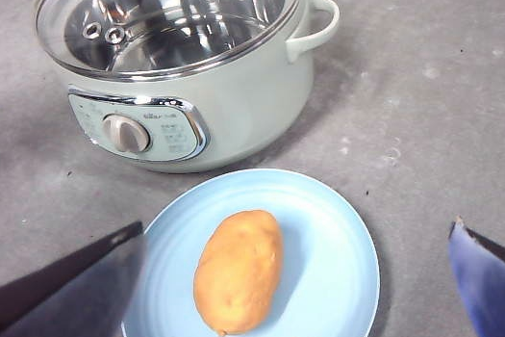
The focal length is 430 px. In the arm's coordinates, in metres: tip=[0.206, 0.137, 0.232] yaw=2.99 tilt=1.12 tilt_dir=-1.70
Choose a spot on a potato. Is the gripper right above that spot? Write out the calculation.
Potato: pixel (239, 270)
Going straight down, the gripper lands: below the picture
Gap right in the picture ≈ -0.048 m
Gap up in the picture ≈ 0.074 m
Picture right, in the arm's axes = (cos(yaw), sin(yaw)) = (cos(2.99), sin(2.99)) = (-0.989, 0.151)
Picture up, in the arm's axes = (-sin(yaw), cos(yaw)) = (-0.151, -0.989)
Move = gap right · picture right + gap up · picture up = -0.048 · (-0.989, 0.151) + 0.074 · (-0.151, -0.989) = (0.036, -0.080) m
Goal = tip + move = (0.206, 0.137) + (0.036, -0.080) = (0.242, 0.057) m
Distance to move = √(0.036² + (-0.080)²) = 0.088 m
Lined up (within 0.02 m)? 0.088 ≥ 0.02, so no
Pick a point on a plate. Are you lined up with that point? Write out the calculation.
Plate: pixel (341, 248)
Going straight down, the gripper lands: below the picture
Gap right in the picture ≈ 0.030 m
Gap up in the picture ≈ 0.117 m
Picture right, in the arm's axes = (cos(yaw), sin(yaw)) = (cos(2.99), sin(2.99)) = (-0.989, 0.151)
Picture up, in the arm's axes = (-sin(yaw), cos(yaw)) = (-0.151, -0.989)
Move = gap right · picture right + gap up · picture up = 0.030 · (-0.989, 0.151) + 0.117 · (-0.151, -0.989) = (-0.047, -0.111) m
Goal = tip + move = (0.206, 0.137) + (-0.047, -0.111) = (0.159, 0.026) m
Distance to move = √((-0.047)² + (-0.111)²) = 0.121 m
Lined up (within 0.02 m)? 0.121 ≥ 0.02, so no
